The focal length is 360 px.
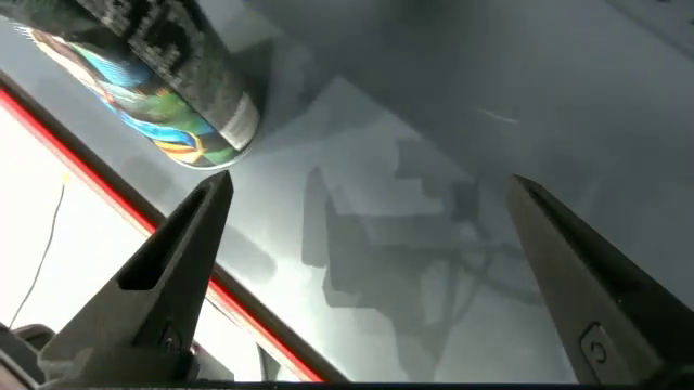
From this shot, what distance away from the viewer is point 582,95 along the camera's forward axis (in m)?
0.236

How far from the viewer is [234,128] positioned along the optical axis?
7.86 inches

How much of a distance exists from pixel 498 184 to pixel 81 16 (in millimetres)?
219

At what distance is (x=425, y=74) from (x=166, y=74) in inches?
6.56

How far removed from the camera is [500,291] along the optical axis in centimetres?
21.5

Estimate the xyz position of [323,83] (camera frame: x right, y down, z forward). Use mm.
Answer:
(-15, -75, 239)

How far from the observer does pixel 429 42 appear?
243mm

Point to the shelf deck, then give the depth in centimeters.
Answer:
(489, 88), 23.7 centimeters

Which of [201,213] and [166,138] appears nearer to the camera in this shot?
[201,213]

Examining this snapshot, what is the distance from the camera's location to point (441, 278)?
217 millimetres

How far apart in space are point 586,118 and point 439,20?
0.119 meters

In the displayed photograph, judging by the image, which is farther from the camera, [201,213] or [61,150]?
[61,150]

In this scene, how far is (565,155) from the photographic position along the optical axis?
9.03 inches

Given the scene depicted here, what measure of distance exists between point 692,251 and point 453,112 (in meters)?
0.171

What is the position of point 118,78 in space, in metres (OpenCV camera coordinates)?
(-0.079, -0.041, 0.122)

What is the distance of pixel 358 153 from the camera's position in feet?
0.756

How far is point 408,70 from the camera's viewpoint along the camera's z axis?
24.0cm
